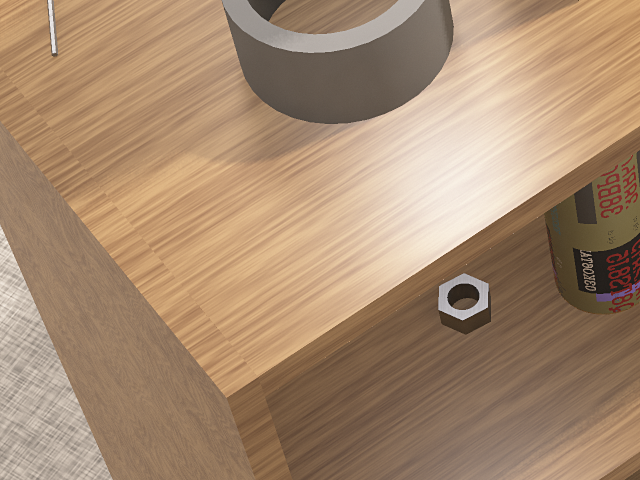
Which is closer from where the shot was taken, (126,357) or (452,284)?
(126,357)

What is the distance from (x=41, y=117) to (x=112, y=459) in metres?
0.39

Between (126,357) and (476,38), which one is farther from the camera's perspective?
(126,357)

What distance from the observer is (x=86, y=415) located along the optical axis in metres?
1.49

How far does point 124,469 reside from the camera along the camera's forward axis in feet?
4.84

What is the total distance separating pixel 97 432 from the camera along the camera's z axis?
1488 mm

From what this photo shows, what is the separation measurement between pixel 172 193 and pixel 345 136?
0.08 m

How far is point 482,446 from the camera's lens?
51.17 inches

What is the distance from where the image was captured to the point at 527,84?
1.12m

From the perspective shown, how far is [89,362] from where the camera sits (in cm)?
134.8

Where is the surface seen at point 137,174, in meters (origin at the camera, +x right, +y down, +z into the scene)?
(-0.079, -0.028, 1.123)

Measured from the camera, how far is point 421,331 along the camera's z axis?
53.01 inches

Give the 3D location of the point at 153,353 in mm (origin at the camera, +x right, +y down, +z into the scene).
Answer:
(-73, 50, 1146)

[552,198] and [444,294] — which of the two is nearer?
[552,198]

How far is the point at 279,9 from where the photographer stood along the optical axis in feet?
3.82

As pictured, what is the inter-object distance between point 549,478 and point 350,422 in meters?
0.11

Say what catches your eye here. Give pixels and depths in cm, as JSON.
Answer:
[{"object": "nut", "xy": [459, 292], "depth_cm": 134.9}]

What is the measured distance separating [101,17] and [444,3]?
166 mm
